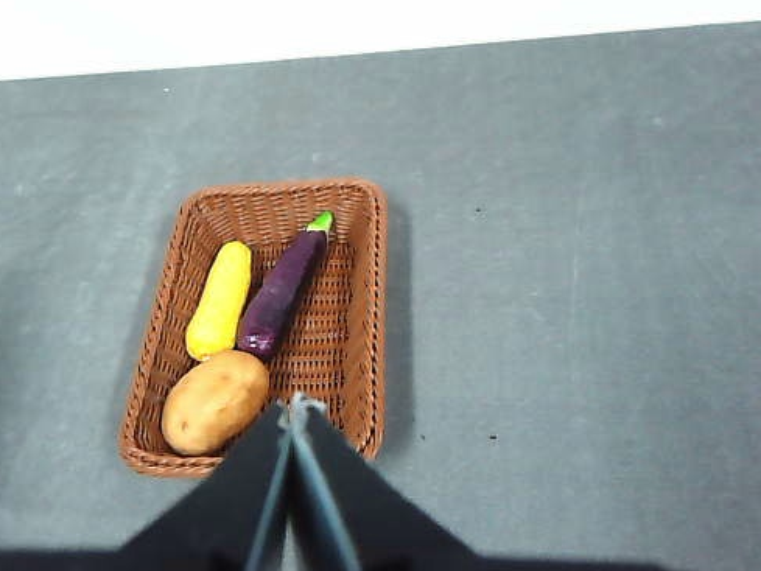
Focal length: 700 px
Does the potato appear somewhere other than right of the photo's centre? Answer: yes
If you ran np.fliplr on the photo, which side would the potato appear on, left or right? Answer: right
Reading the photo row by row from the bottom, which of the eggplant or the potato would you reach first? Answer: the potato
Which of the eggplant or the potato survives longer if the picture is cropped downward from its top? Answer: the potato
